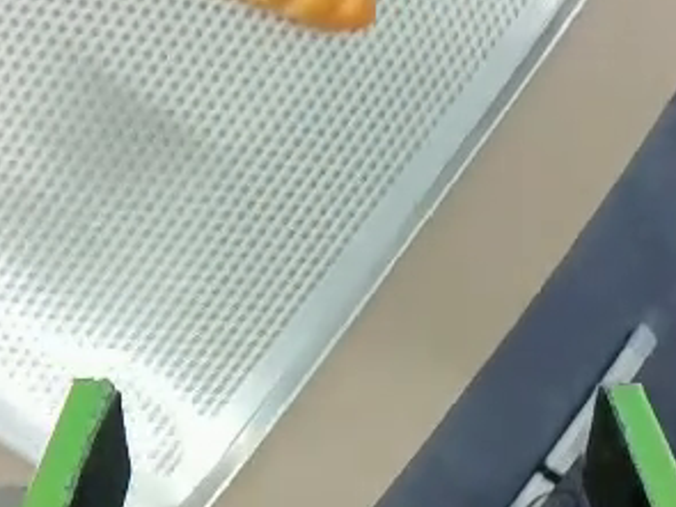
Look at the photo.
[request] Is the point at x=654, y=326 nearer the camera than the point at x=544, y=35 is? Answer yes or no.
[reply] no
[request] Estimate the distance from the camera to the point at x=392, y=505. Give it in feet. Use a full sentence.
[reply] From the lens, the point at x=392, y=505 is about 5.2 feet away.
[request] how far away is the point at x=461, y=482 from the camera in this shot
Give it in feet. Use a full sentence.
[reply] From the viewpoint of this photo, the point at x=461, y=482 is 5.3 feet away.
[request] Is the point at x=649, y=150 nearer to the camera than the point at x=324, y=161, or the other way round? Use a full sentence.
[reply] Looking at the point at x=324, y=161 and the point at x=649, y=150, what sits nearer the lens is the point at x=324, y=161.
